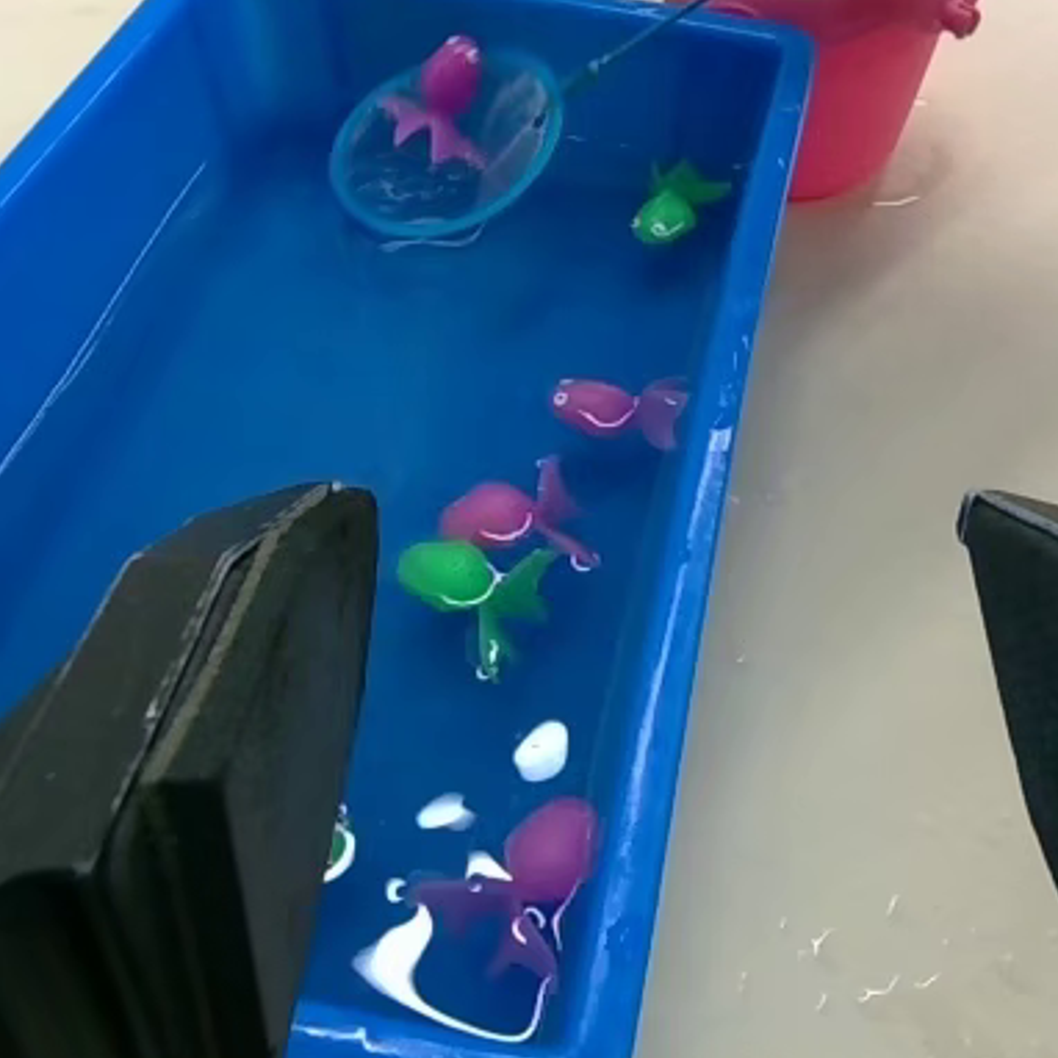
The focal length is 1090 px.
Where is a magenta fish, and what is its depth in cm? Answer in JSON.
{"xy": [591, 405], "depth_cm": 30.2}
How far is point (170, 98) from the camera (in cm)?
31.2
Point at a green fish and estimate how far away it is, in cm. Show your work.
Position in the image: (663, 220)
Opposite edges: (655, 245), (695, 172)
Apparent span = sqrt((695 - 655)^2 + (245 - 172)^2) = 83 px
True span ≈ 2.7 cm
Depth = focal length * true span / apparent span = 1090 * 2.7 / 83 = 35.5 cm
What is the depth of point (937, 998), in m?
0.236
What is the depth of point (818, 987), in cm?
23.5
